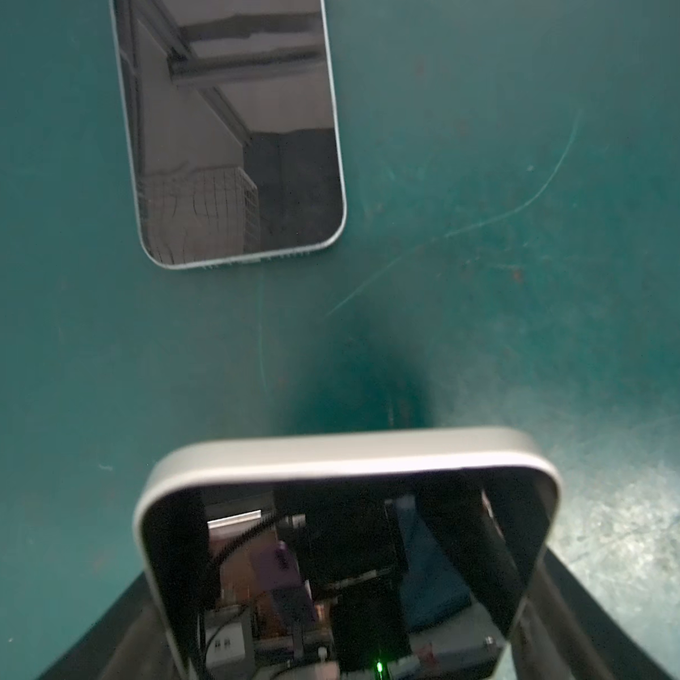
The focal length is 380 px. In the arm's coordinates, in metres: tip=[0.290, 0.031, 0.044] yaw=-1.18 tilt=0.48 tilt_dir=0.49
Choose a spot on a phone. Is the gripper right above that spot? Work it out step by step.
Phone: at (228, 95)
Where the gripper would land: (341, 545)
Error right in the image ≈ -0.040 m
Error up in the image ≈ 0.126 m
Image right, in the arm's axes = (cos(yaw), sin(yaw)) = (cos(-1.18), sin(-1.18)) = (0.381, -0.925)
Image up, in the arm's axes = (-sin(yaw), cos(yaw)) = (0.925, 0.381)
Move = error right × image right + error up × image up = -0.040 × (0.381, -0.925) + 0.126 × (0.925, 0.381) = (0.101, 0.085) m
Target = tip + move = (0.290, 0.031) + (0.101, 0.085) = (0.391, 0.116) m
Length of the move = √(0.101² + 0.085²) = 0.132 m
Lined up (within 0.02 m)? 0.132 ≥ 0.02, so no
